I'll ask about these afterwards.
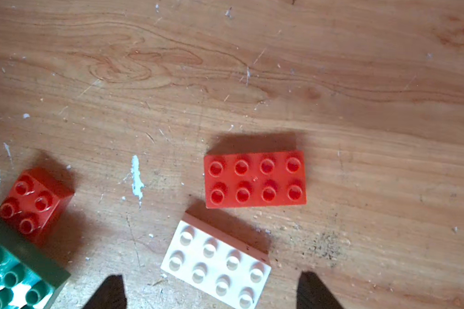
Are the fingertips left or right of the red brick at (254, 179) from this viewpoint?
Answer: Left.
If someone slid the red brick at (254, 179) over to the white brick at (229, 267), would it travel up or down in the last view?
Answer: Down.
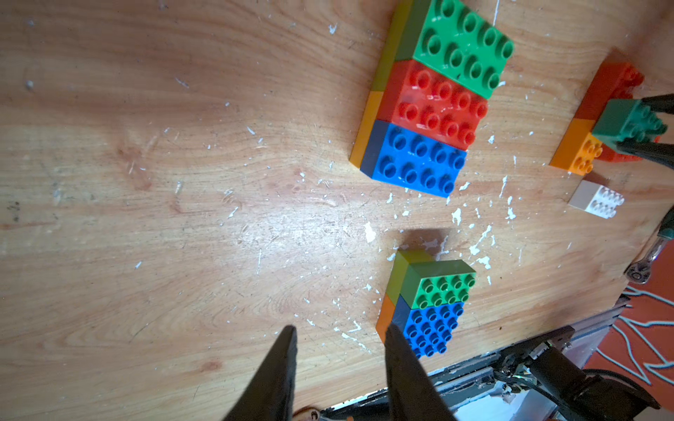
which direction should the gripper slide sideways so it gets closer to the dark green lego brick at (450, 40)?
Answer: Right.
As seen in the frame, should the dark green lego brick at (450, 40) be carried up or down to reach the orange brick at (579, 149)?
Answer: Down.
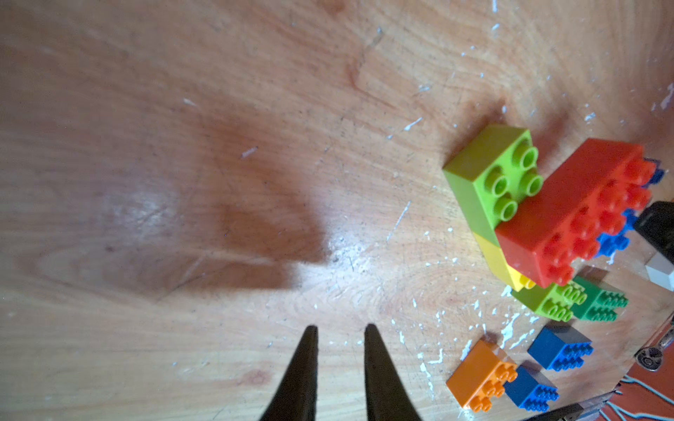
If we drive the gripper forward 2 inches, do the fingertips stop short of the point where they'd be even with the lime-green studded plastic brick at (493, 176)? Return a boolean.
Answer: False
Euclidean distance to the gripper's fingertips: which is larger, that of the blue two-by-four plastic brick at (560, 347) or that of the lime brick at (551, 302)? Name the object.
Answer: The blue two-by-four plastic brick.
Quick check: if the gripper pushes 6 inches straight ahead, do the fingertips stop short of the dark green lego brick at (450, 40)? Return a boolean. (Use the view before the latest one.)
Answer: False
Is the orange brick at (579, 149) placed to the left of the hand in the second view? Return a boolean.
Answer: False
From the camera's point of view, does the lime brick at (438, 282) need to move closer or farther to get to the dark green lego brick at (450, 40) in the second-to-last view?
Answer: Closer.
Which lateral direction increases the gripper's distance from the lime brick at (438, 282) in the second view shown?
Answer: Left.
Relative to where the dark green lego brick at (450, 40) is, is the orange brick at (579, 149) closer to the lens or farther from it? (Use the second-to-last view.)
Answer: Farther.
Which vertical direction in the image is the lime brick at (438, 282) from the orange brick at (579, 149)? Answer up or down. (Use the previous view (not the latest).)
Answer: Down.
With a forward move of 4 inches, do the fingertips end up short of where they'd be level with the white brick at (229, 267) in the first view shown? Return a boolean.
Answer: False
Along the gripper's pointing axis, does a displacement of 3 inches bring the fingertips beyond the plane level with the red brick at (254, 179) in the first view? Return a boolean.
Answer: False
